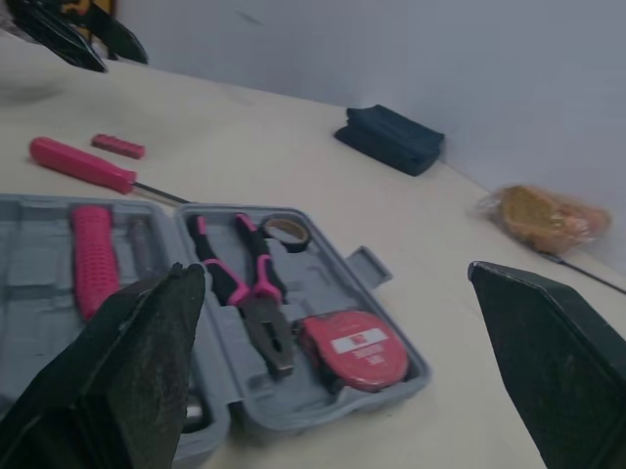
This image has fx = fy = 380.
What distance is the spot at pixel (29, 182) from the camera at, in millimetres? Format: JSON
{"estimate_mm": 300}
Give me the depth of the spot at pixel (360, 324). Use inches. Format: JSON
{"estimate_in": 9.6}
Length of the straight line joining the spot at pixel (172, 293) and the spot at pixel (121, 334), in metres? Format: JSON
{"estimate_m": 0.018}
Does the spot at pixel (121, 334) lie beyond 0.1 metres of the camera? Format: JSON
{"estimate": false}
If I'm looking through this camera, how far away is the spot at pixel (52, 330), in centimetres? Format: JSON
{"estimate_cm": 18.7}
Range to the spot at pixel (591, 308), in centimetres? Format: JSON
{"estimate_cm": 6.7}
